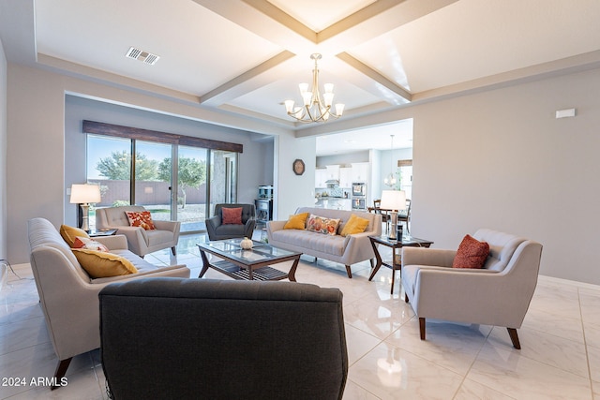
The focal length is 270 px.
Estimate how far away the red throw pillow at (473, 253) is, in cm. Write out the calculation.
Edge pixels: (469, 234), (455, 268)
Real span: about 30.9 cm
Apparent span = sqrt((469 - 455)^2 + (268 - 234)^2) = 37 px
Distance = focal length * real span / apparent span = 270 * 30.9 / 37 = 225.5 cm
